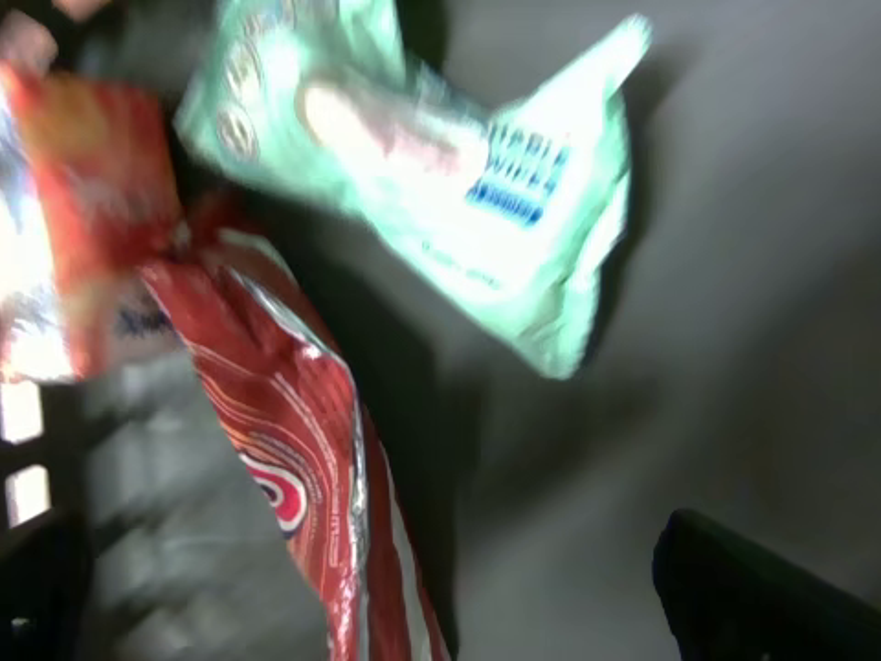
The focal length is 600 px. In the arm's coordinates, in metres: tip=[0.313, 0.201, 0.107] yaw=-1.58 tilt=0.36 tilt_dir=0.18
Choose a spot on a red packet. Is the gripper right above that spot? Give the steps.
Red packet: pixel (290, 441)
Where the gripper would land: (381, 436)
Offset right in the picture: about -0.024 m
Offset up in the picture: about -0.002 m
Picture right, in the arm's axes = (cos(yaw), sin(yaw)) = (cos(-1.58), sin(-1.58)) = (-0.009, -1.000)
Picture up, in the arm's axes = (-sin(yaw), cos(yaw)) = (1.000, -0.009)
Move = offset right * picture right + offset up * picture up = -0.024 * (-0.009, -1.000) + (-0.002) * (1.000, -0.009) = (-0.002, 0.024) m
Goal = tip + move = (0.313, 0.201) + (-0.002, 0.024) = (0.311, 0.225) m
Length of the move = sqrt((-0.002)^2 + 0.024^2) = 0.024 m
Lined up (within 0.02 m)? 0.024 >= 0.02, so no
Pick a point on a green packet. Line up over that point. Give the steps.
Green packet: pixel (439, 166)
Where the gripper would land: (381, 436)
Offset right in the picture: about 0.013 m
Offset up in the picture: about 0.067 m
Picture right, in the arm's axes = (cos(yaw), sin(yaw)) = (cos(-1.58), sin(-1.58)) = (-0.009, -1.000)
Picture up, in the arm's axes = (-sin(yaw), cos(yaw)) = (1.000, -0.009)
Move = offset right * picture right + offset up * picture up = 0.013 * (-0.009, -1.000) + 0.067 * (1.000, -0.009) = (0.067, -0.014) m
Goal = tip + move = (0.313, 0.201) + (0.067, -0.014) = (0.380, 0.187) m
Length of the move = sqrt(0.067^2 + (-0.014)^2) = 0.068 m
Already lined up (within 0.02 m)? 0.068 >= 0.02, so no
